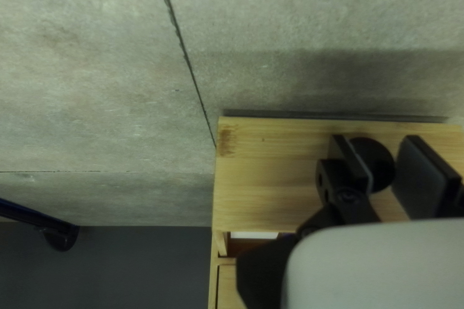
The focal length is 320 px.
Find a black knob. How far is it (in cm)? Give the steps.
Location: (374, 162)
Edges: (366, 137), (387, 186)
Size in the image = sqrt((387 - 366)**2 + (186 - 137)**2) = 53 px
Real size ~ 2.7 cm
Distance from the camera = focal length * real size / size in the image = 320 * 2.7 / 53 = 16.3 cm
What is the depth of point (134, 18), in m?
0.138
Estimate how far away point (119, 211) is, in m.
0.497
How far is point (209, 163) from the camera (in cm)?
29.3
